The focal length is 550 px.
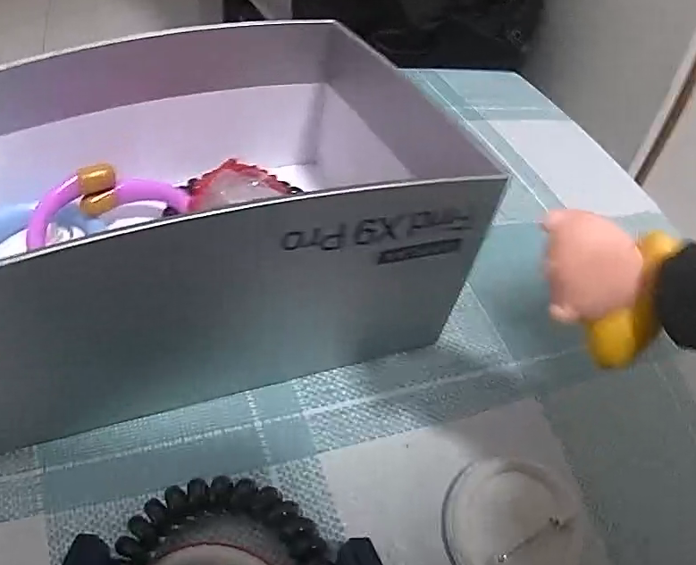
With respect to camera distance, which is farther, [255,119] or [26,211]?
[255,119]

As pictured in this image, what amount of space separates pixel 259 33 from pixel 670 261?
140mm

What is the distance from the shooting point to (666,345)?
0.189m

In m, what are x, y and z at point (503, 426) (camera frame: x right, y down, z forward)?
(0.046, 0.039, 0.150)

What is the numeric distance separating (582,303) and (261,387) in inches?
3.48

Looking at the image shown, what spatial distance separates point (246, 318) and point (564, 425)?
3.98 inches

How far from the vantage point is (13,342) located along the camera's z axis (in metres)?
0.093

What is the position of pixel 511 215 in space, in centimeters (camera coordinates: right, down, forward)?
(6.7, -3.0, 22.0)

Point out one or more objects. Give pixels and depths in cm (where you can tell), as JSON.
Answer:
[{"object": "box", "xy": [78, 352], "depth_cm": 10.3}, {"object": "purple ring", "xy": [96, 207]}]

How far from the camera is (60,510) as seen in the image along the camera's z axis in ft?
0.359

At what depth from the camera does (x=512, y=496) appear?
13.5 centimetres

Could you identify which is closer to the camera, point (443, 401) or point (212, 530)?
point (212, 530)

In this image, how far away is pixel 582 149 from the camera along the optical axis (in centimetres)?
27.5

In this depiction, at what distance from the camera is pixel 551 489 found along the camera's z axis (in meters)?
0.138

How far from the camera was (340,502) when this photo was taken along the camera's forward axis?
0.413 ft

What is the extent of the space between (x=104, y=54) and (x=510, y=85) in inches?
9.50

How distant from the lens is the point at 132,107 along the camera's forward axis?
167mm

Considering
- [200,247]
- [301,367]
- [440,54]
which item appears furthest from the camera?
[440,54]
